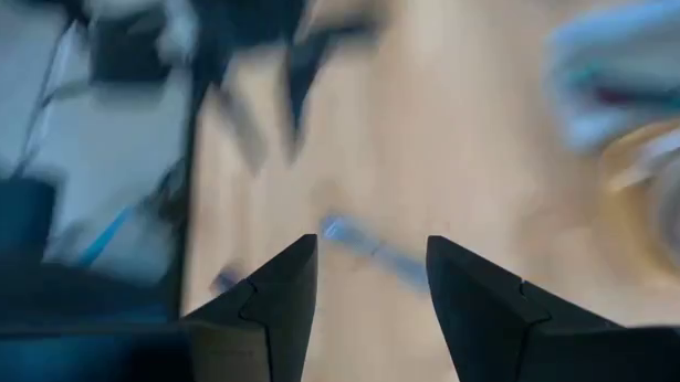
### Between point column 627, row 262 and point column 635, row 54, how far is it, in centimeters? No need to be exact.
roughly 27 centimeters

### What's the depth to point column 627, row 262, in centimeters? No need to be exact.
roughly 37 centimeters

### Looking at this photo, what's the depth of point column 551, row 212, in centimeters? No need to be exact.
roughly 41 centimeters

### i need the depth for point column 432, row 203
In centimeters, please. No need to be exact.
roughly 45 centimeters

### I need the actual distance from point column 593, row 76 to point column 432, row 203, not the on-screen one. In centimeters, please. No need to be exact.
roughly 26 centimeters

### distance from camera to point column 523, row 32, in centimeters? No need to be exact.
roughly 51 centimeters

